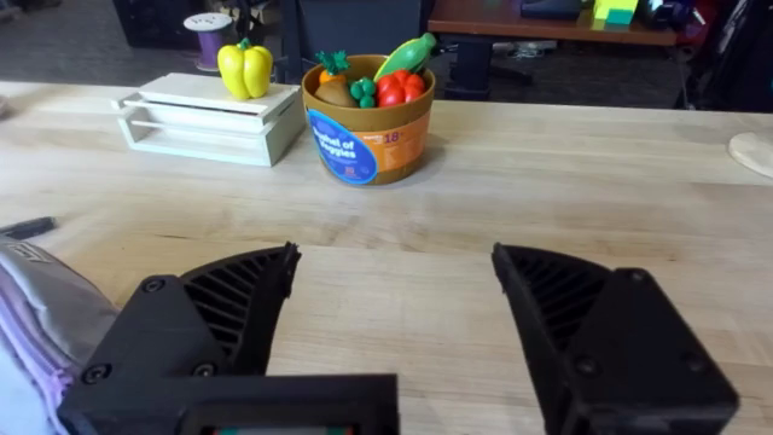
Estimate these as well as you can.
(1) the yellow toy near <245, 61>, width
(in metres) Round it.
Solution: 0.06
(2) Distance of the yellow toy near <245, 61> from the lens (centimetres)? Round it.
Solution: 49
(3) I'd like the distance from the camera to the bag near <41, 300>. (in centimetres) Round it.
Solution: 24
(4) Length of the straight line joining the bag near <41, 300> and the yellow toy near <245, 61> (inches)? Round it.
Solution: 13
